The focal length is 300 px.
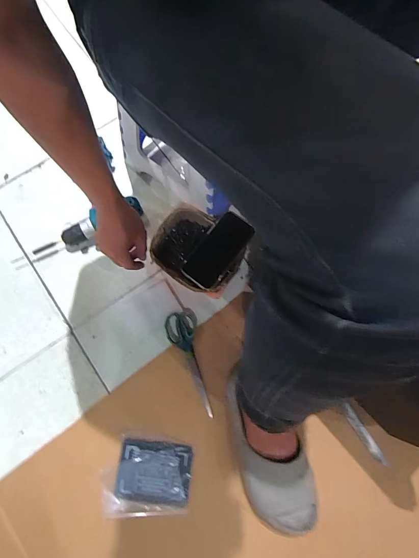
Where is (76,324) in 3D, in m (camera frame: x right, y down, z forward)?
(-0.287, 0.097, 0.652)

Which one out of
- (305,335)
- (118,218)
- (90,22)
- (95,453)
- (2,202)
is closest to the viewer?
(305,335)

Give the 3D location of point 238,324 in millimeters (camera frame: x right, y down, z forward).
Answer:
(63, 97, 648)

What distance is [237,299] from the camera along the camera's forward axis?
0.668 meters

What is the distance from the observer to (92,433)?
600 mm

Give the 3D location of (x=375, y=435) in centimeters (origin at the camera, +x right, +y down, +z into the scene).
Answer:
(33.5, 31.4, 60.9)

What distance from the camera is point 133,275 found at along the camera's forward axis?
67.6cm

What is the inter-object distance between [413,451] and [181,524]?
1.555 feet

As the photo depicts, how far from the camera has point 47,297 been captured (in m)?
0.668

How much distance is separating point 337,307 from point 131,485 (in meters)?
0.589

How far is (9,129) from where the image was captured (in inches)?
30.04

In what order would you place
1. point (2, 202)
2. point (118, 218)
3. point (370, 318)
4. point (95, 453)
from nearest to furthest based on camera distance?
point (370, 318)
point (118, 218)
point (95, 453)
point (2, 202)

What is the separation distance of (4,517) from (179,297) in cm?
53.0

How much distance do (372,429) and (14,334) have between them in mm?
771

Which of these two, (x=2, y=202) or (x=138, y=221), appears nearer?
(x=138, y=221)

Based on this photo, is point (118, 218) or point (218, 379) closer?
point (118, 218)

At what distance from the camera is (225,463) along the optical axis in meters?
0.584

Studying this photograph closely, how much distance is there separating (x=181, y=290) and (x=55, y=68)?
17.13 inches

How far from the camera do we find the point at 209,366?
63.1cm

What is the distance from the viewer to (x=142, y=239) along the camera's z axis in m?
0.538

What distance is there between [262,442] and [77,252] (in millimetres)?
549

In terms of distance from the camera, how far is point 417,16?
37.7 cm
